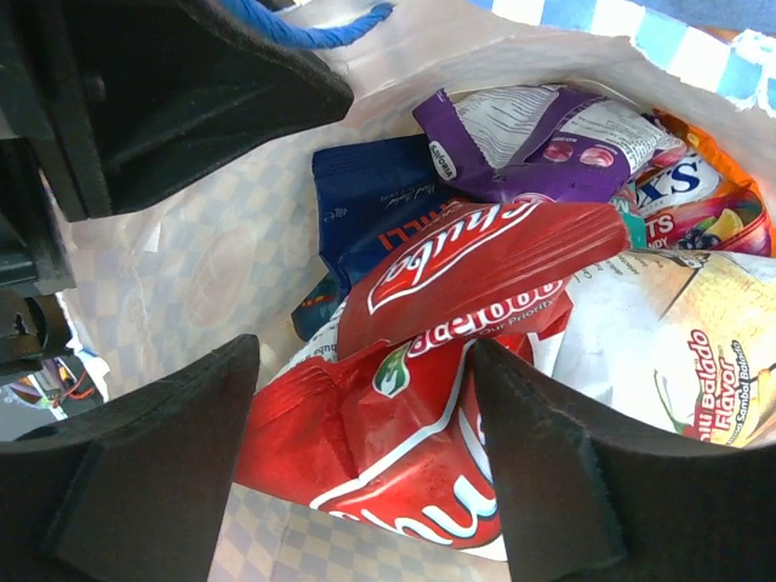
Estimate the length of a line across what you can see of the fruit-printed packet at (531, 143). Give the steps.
True size ≈ 13.9 cm
Edges: (429, 143), (683, 143)
Apparent size = 683 − 429 = 254 px
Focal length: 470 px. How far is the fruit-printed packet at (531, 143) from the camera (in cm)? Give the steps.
Depth = focal length × true size / apparent size = 470 × 13.9 / 254 = 25.7 cm
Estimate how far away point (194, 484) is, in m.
0.100
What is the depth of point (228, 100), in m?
0.114
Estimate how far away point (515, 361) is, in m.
0.119
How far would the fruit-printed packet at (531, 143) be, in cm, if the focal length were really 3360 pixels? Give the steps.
Depth = focal length × true size / apparent size = 3360 × 13.9 / 254 = 183.9 cm
